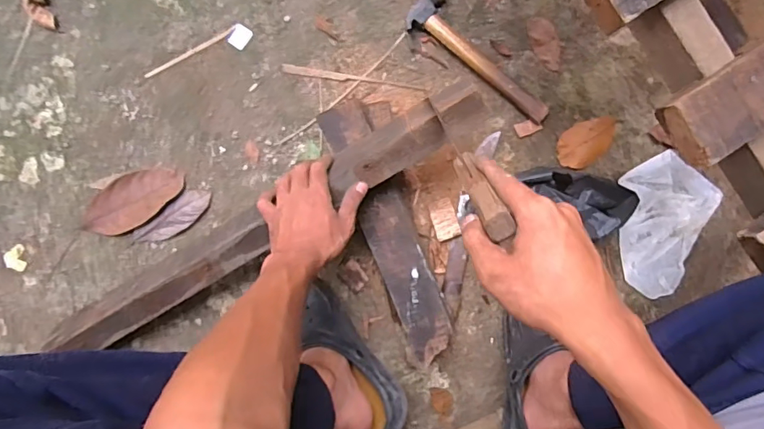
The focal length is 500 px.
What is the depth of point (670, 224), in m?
0.766
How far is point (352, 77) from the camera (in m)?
0.714
